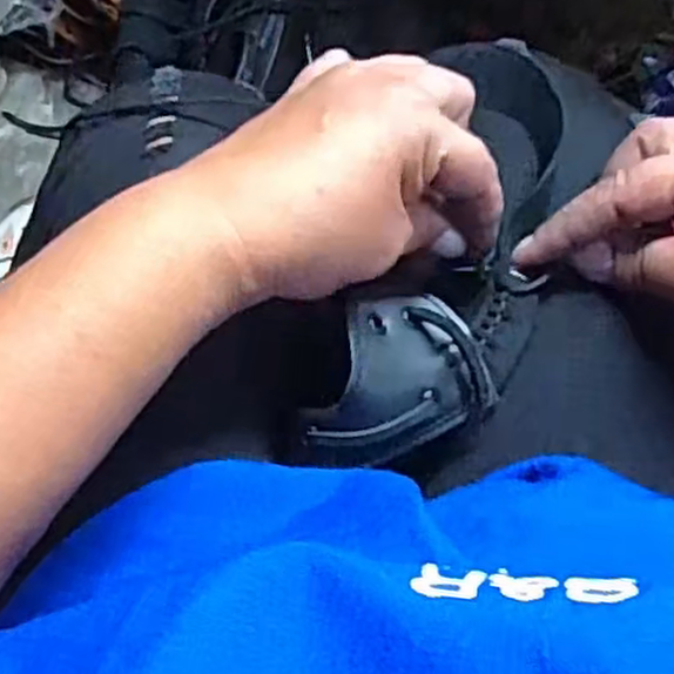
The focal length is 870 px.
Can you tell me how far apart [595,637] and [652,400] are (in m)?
0.196

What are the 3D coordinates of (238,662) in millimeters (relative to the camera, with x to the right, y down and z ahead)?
(-21, 69, 178)

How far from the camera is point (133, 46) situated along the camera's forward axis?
725 millimetres

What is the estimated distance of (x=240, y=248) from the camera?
264 millimetres

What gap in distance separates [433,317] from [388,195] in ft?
0.222

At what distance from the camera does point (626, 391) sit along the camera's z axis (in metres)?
0.342

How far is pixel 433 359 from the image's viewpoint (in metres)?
0.331

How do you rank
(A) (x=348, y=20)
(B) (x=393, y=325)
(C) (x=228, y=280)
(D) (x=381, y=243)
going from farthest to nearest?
(A) (x=348, y=20)
(B) (x=393, y=325)
(D) (x=381, y=243)
(C) (x=228, y=280)

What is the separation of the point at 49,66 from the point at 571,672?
0.747 meters

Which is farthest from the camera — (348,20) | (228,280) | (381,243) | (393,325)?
(348,20)

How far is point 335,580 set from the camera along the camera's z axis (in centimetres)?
17.7

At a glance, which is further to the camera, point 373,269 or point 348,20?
point 348,20

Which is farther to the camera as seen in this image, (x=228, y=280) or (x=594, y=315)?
(x=594, y=315)

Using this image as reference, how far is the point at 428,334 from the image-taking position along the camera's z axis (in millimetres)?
335

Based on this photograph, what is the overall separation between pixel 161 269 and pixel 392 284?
0.117 m

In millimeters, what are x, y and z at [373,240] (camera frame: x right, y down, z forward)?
(11, -32, 292)

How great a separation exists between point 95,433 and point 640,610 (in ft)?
0.508

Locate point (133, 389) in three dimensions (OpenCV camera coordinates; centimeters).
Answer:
(-6.2, 1.6, 25.9)

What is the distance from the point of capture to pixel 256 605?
0.593 feet

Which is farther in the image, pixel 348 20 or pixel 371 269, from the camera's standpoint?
pixel 348 20

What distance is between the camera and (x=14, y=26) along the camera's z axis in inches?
27.59

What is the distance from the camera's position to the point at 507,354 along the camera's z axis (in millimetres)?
341
